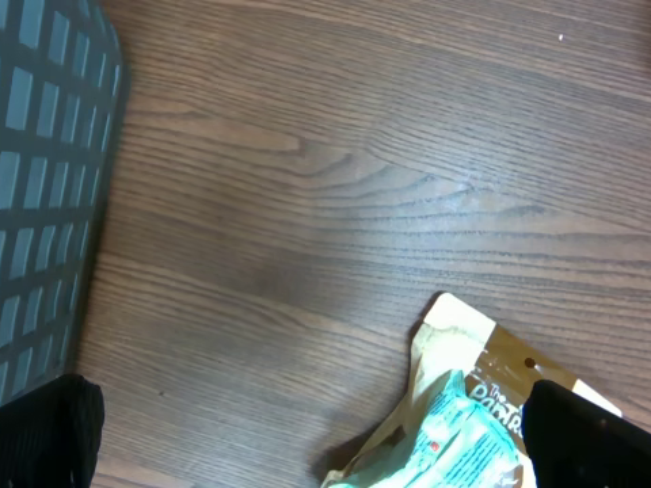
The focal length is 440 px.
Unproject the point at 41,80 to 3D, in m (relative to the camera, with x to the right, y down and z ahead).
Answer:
(-0.136, -0.078, 0.203)

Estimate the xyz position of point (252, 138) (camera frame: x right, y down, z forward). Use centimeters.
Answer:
(-5.4, -7.8, 32.4)

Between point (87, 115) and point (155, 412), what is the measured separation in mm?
227

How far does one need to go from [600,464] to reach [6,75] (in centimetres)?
23.2

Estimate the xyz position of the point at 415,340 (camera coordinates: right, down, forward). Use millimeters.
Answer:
(65, 70, 321)

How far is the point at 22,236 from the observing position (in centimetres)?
21.6

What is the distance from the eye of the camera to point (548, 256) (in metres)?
0.331

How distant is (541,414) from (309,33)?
0.986ft

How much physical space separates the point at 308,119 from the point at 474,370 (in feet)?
0.698

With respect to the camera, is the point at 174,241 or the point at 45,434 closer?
the point at 45,434

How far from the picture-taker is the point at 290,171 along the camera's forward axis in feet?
1.068

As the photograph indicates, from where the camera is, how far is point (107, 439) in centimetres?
34.3

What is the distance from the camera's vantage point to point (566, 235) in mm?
330

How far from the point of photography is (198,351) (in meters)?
0.337

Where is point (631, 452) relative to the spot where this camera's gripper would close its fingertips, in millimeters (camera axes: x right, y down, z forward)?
(51, -2, -27)

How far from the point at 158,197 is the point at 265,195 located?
0.081 metres

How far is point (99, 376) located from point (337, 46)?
0.311m

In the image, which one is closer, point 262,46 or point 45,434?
point 45,434

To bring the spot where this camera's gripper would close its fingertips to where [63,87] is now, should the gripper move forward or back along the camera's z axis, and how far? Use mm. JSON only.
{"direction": "forward", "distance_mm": 130}

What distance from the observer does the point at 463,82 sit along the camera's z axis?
322mm

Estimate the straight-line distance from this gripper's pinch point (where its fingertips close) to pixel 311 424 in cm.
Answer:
26.8

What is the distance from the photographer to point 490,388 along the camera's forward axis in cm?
30.6

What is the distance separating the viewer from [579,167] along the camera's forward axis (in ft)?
1.072

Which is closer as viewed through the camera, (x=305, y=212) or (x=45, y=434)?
(x=45, y=434)

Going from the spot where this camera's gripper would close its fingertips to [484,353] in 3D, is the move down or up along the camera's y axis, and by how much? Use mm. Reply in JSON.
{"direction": "down", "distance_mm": 42}
